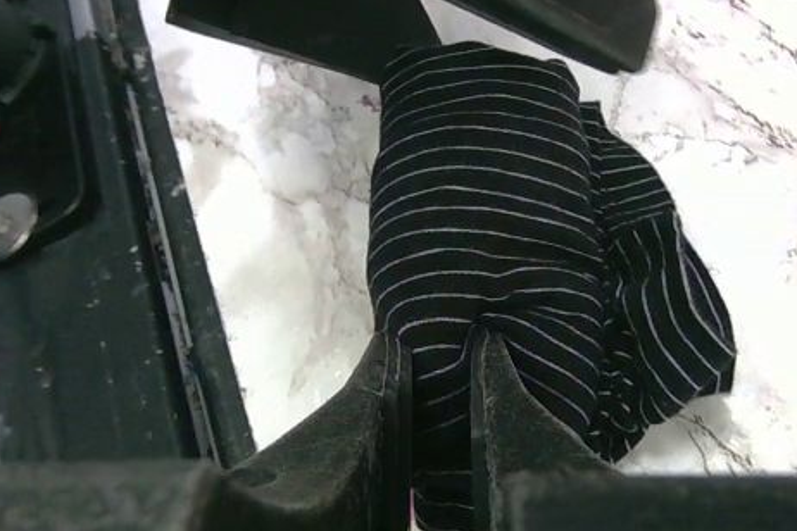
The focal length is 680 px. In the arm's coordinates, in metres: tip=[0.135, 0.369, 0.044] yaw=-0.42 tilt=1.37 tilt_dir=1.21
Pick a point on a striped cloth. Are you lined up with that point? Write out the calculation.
Striped cloth: at (525, 224)
Spot straight below the gripper: (448, 352)
Error right in the picture: about 0.021 m
Error up in the picture: about 0.024 m
Picture right, in the arm's axes = (cos(yaw), sin(yaw)) = (cos(-0.42), sin(-0.42)) = (0.913, -0.408)
Picture up, in the arm's axes = (-sin(yaw), cos(yaw)) = (0.408, 0.913)
Move = error right * picture right + error up * picture up = 0.021 * (0.913, -0.408) + 0.024 * (0.408, 0.913) = (0.029, 0.013) m
New position = tip + move = (0.135, 0.369) + (0.029, 0.013) = (0.164, 0.382) m
Distance to move = sqrt(0.029^2 + 0.013^2) = 0.032 m
Lined up (within 0.02 m)? 0.032 >= 0.02, so no
